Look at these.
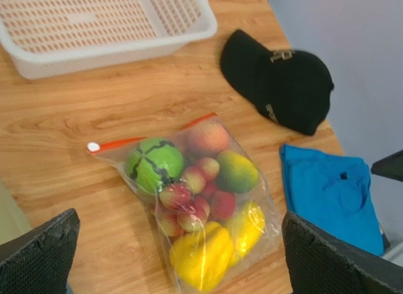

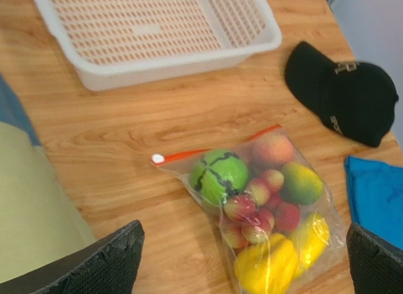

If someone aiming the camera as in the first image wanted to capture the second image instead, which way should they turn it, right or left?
left
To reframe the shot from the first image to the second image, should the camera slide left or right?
left
